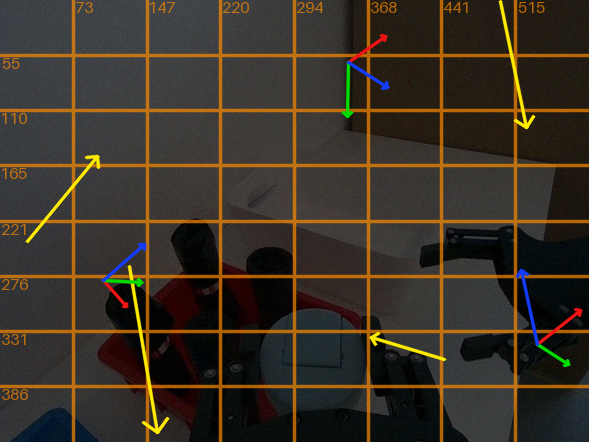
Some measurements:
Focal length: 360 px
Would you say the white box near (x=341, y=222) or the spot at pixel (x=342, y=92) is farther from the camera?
The spot at pixel (x=342, y=92).
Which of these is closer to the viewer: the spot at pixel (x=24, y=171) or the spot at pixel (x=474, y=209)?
The spot at pixel (x=24, y=171).
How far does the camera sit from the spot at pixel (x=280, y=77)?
28 inches.
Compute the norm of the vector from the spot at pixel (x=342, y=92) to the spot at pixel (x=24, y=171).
30 inches.
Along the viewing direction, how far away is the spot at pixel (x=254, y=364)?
7 inches.
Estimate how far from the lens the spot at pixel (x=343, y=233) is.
25 inches.
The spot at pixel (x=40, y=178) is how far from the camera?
15 inches.
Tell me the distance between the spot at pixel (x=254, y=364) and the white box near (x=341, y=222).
20 inches.
